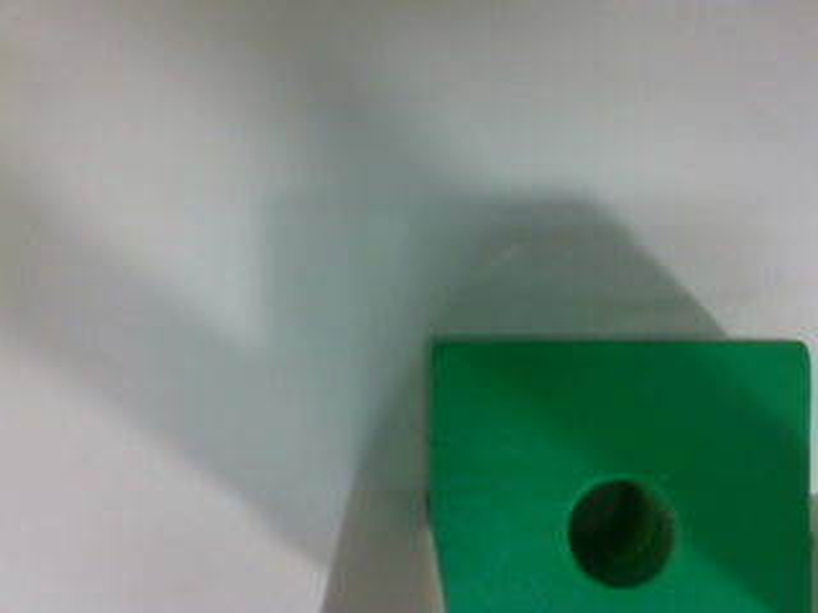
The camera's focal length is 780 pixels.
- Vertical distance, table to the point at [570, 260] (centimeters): 0.0
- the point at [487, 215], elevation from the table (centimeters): 0.0
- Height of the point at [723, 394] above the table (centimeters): 3.3
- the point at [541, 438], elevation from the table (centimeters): 3.3
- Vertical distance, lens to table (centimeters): 15.2
